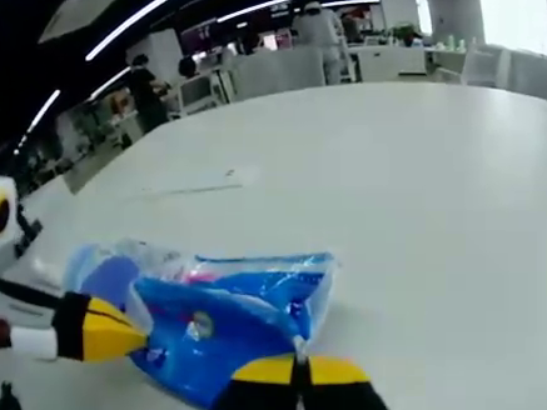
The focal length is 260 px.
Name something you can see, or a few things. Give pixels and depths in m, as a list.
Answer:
- large white table (473, 224): 0.188 m

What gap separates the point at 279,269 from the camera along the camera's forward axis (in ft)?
0.50

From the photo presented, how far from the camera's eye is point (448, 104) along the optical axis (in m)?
0.46

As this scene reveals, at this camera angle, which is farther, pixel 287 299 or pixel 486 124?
pixel 486 124

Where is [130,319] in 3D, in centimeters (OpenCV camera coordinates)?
(-10.5, 7.7, 15.5)

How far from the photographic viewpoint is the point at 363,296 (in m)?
0.17

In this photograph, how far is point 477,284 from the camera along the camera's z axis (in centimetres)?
14.3

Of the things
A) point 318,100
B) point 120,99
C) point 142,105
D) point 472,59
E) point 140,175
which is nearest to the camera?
point 140,175

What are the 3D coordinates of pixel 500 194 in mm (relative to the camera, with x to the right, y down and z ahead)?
(242, -22, 206)

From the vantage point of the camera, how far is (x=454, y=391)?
9.3cm

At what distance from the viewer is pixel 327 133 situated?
0.43 metres

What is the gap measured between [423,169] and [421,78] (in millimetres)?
4879

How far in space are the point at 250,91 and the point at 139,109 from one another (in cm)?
271.7

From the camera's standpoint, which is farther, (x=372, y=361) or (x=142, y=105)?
(x=142, y=105)

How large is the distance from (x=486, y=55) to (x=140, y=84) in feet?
12.93

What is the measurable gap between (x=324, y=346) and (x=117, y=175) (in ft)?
2.39

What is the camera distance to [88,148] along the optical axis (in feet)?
15.33

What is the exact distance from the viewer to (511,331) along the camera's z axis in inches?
4.08
